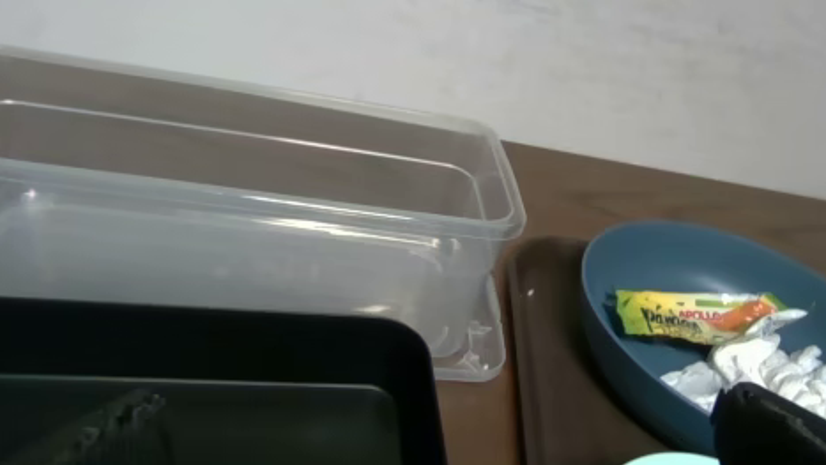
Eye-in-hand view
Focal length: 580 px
The sideways direction that takes the gripper away from the large blue plate at x=665, y=257 is left.
Shifting the large blue plate at x=665, y=257 onto where the white tissue at x=747, y=361 is means going, along the camera's axes, 18 millimetres to the right, 56 millimetres down and 79 millimetres back.
